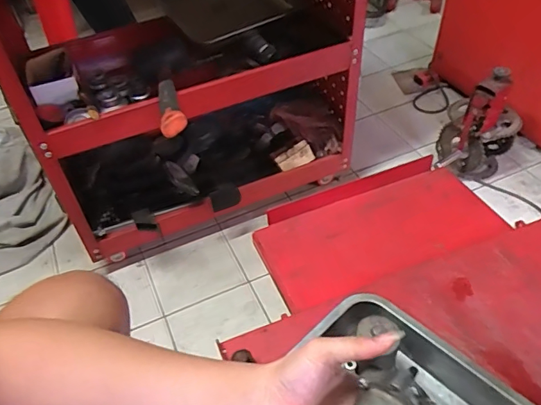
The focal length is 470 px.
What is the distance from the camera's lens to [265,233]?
0.726m

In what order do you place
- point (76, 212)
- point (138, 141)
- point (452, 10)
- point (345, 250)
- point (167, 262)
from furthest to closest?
point (452, 10) > point (138, 141) > point (167, 262) > point (76, 212) > point (345, 250)

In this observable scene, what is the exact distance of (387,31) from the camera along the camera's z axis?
1824 millimetres

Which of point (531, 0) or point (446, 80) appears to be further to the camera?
point (446, 80)

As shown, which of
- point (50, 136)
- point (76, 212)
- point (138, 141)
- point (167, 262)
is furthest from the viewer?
point (138, 141)

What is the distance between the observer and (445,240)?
0.699 meters

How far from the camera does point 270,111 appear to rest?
1194 millimetres

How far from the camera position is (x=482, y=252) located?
678 mm

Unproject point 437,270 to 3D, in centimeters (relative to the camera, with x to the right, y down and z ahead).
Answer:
(23.4, 9.6, 66.3)

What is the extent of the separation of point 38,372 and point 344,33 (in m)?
0.849

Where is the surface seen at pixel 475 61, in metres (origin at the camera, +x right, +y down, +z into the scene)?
(0.634, -0.437, 1.470)

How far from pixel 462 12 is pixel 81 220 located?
4.034ft

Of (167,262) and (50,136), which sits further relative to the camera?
(167,262)

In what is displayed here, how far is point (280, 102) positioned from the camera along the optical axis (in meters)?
1.176

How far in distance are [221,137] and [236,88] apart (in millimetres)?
333

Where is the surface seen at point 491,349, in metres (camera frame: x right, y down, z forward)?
(0.271, 0.180, 0.581)

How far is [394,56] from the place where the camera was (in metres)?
1.770

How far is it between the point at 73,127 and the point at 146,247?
1.306 ft

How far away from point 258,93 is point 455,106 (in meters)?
0.580

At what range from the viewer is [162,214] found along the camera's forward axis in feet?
3.456

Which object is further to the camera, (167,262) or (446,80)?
(446,80)

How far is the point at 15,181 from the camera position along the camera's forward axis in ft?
3.954

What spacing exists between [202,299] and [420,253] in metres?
0.513
